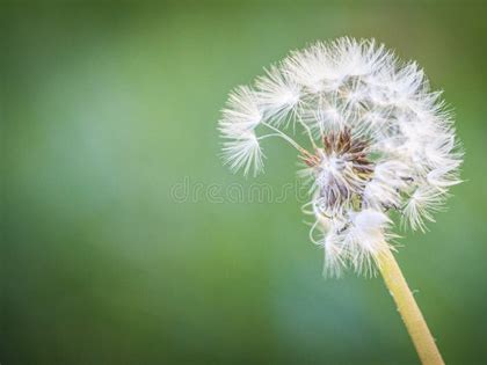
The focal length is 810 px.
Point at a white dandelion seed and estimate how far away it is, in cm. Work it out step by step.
Location: (351, 141)
Edge pixels: (268, 70), (433, 216)
Size in pixels = sqrt((433 - 268)^2 + (216 - 70)^2) = 220 px
Actual size: about 3.8 cm
Distance = focal length * actual size / size in pixels = 810 * 3.8 / 220 = 14.0 cm
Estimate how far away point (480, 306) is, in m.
0.18
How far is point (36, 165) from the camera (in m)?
0.18
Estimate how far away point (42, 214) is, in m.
0.18
